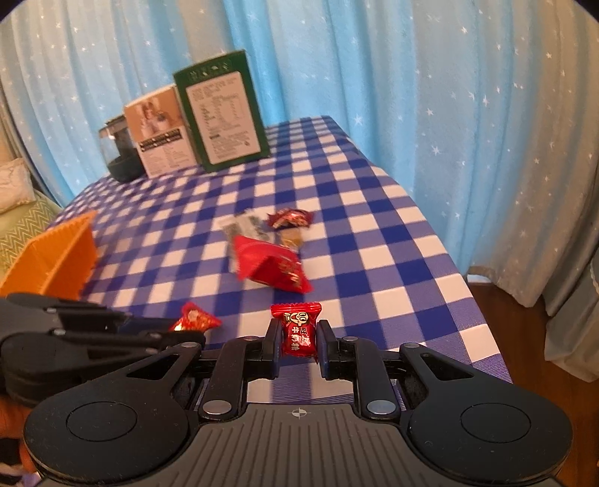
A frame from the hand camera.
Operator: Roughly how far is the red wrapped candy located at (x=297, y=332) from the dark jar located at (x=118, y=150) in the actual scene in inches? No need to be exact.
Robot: 27 inches.
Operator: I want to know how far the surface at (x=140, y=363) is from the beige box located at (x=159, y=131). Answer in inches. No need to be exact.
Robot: 22 inches.
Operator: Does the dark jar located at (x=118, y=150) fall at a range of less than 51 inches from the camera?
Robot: Yes.
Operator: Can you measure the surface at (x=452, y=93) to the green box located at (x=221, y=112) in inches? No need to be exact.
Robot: 22 inches.
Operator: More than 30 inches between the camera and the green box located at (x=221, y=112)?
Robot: No.
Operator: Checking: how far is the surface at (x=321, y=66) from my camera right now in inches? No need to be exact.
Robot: 23 inches.
